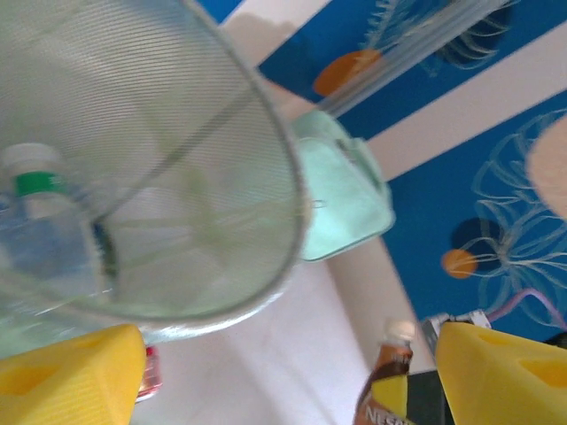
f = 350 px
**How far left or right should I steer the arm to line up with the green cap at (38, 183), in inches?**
left by 7.4

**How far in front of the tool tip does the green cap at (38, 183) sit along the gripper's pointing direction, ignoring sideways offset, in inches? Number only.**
6.8

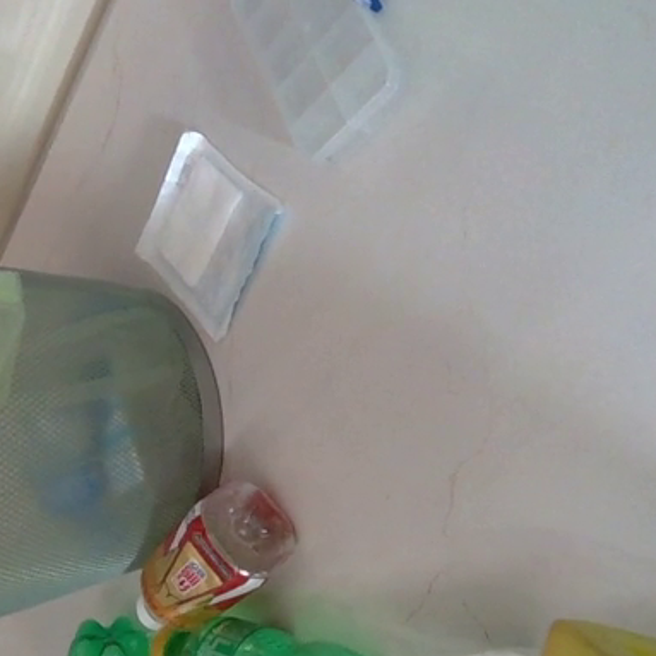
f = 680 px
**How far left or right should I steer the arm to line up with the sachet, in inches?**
left by 0.8

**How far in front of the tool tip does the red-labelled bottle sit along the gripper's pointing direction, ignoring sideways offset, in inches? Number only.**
9.0

